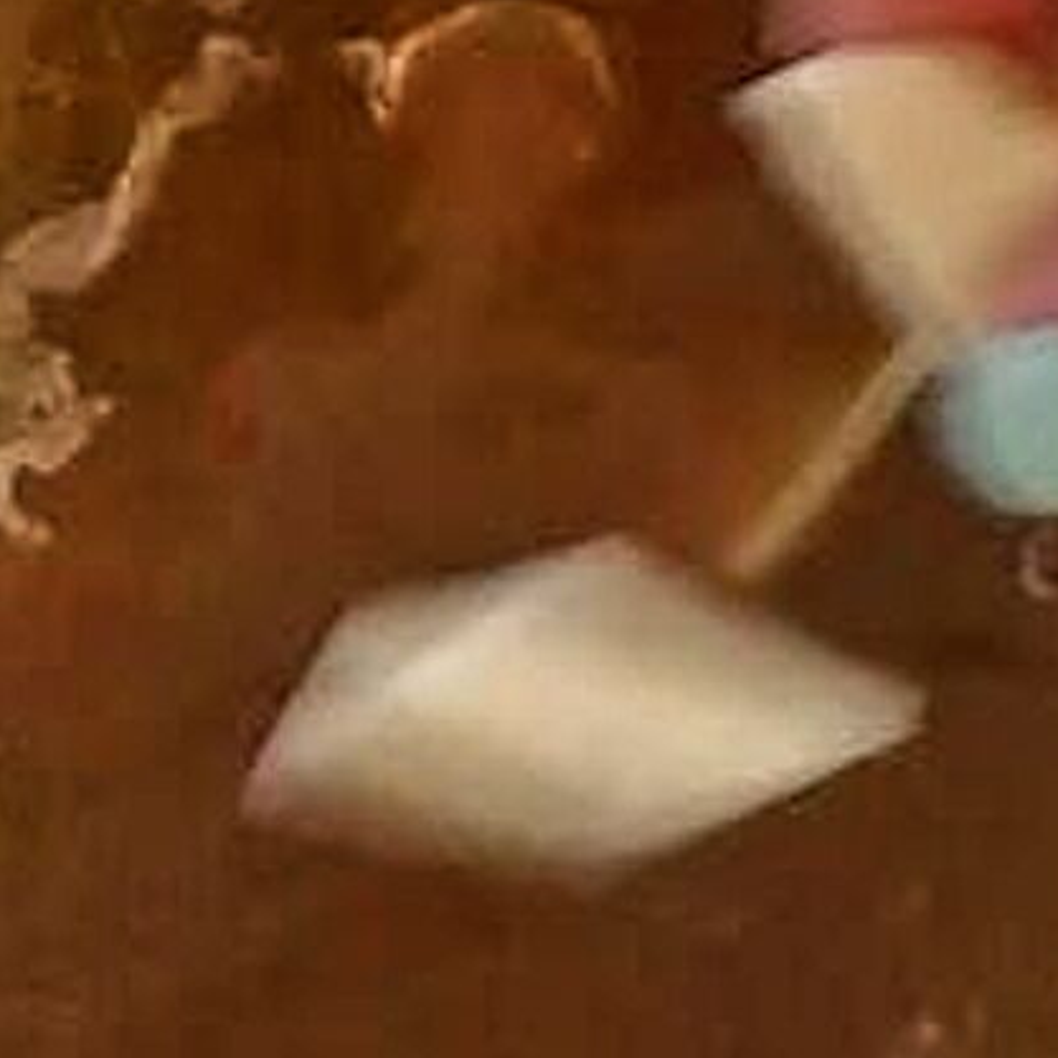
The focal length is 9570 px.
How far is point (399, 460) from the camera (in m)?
0.682
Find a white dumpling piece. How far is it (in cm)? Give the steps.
Position in the image: (561, 719)
Edge pixels: (265, 749), (909, 688)
Span in the image = sqrt((909 - 265)**2 + (749 - 688)**2) = 647 px
True span ~ 4.2 cm
Depth = focal length * true span / span in the image = 9570 * 4.2 / 647 = 62.1 cm
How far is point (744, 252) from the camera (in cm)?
68.8
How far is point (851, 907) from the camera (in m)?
0.645
